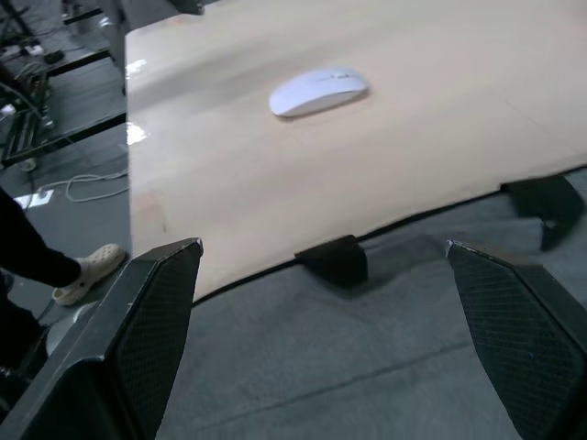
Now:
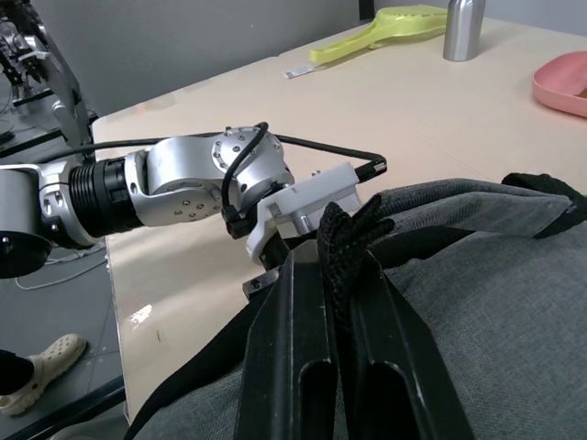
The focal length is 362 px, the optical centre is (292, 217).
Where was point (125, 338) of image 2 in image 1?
[132, 224]
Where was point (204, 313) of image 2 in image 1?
[204, 209]
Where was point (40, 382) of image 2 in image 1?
[87, 281]
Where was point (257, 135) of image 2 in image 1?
moved
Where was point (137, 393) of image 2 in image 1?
hidden
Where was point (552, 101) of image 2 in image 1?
out of view
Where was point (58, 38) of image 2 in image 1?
out of view
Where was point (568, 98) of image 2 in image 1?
out of view
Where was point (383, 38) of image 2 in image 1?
out of view
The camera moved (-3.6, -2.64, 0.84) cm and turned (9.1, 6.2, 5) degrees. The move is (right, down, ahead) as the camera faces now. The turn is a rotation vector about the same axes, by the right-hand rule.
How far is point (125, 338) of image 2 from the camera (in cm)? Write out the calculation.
In image 1: (132, 224)
Lens distortion: small
With the camera's turn undone = (132, 224) rotated by (-9.1, -6.2, -5) degrees = (83, 301)
Disparity in x = 83 - 125 = -42 px
Pixels from centre = 83 - 292 = -209 px
Depth = (focal length * move right - pixels from centre * move ahead) / disparity = (362 * (-3.6) - (-209) * 0.84) / (-42) = (-1303.2 - (-175.56)) / (-42) = -1127.64 / (-42) = 26.8 cm
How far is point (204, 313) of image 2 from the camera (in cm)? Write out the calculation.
In image 1: (204, 209)
Lens distortion: small
With the camera's turn undone = (204, 209) rotated by (-9.1, -6.2, -5) degrees = (162, 277)
Disparity in x = 162 - 204 = -42 px
Pixels from centre = 162 - 292 = -130 px
Depth = (focal length * move right - pixels from centre * move ahead) / disparity = (362 * (-3.6) - (-130) * 0.84) / (-42) = (-1303.2 - (-109.2)) / (-42) = -1194 / (-42) = 28.4 cm
